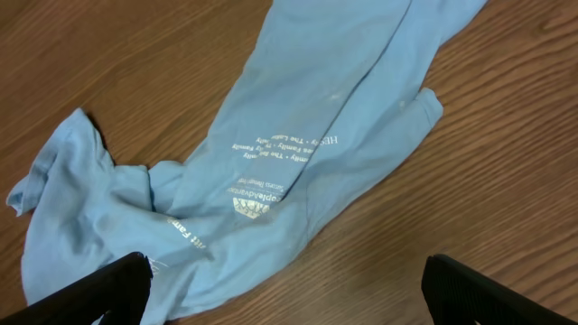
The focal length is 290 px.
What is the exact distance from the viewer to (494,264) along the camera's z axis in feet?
0.840

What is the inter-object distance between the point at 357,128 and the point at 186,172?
0.185 m

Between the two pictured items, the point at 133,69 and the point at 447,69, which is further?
the point at 133,69

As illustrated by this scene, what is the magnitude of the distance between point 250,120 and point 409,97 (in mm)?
160

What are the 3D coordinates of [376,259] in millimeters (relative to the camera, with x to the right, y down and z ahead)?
(84, 92, 274)

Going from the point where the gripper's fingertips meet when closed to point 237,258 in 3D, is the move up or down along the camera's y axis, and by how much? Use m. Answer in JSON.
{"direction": "down", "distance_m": 0.060}

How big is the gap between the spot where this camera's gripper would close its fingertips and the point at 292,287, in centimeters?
20.9

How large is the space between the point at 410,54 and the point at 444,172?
0.118 metres

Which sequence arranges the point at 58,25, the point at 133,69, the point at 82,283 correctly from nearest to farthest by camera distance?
the point at 82,283 < the point at 133,69 < the point at 58,25

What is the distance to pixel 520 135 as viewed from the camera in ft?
0.866

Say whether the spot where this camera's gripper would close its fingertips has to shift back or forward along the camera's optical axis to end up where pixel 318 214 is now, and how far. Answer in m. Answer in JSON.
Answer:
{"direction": "forward", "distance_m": 0.193}

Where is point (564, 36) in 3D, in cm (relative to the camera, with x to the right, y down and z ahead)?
(25.4, -11.4, 26.7)

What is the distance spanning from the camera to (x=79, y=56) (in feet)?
1.185

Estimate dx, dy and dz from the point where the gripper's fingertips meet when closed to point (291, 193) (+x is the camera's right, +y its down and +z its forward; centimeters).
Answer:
(0.5, -0.2, 20.0)

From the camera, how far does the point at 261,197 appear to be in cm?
29.9

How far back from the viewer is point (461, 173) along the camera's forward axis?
269mm

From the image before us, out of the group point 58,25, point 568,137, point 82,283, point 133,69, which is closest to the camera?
point 82,283

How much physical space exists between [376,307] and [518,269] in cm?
12.7

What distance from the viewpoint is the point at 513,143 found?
10.40 inches

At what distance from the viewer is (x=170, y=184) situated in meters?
0.319

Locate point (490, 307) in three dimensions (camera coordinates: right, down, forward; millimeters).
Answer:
(46, 33, 65)

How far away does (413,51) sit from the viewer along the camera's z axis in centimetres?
28.3

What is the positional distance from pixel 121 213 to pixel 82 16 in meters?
0.260

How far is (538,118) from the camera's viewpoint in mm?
263

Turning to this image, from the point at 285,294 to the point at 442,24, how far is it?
304mm

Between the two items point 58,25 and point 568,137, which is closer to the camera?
point 568,137
